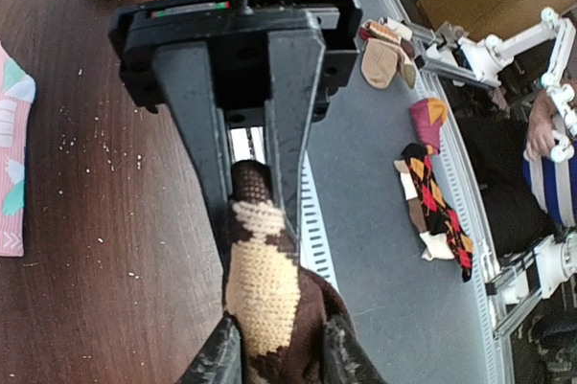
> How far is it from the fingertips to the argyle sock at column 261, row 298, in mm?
Approximately 19 mm.
